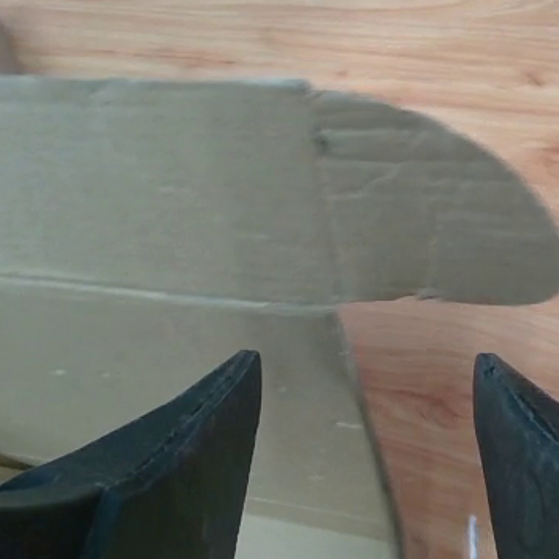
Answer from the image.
Q1. gripper to the plain brown cardboard mailer box at [84, 241]: go left or go right?
A1. Left.

Q2. Moving forward 4 cm along where it's aimed, does the hand stay short of the plain brown cardboard mailer box at [84, 241]? Write 1 for yes and 0 for no.
A2. 0

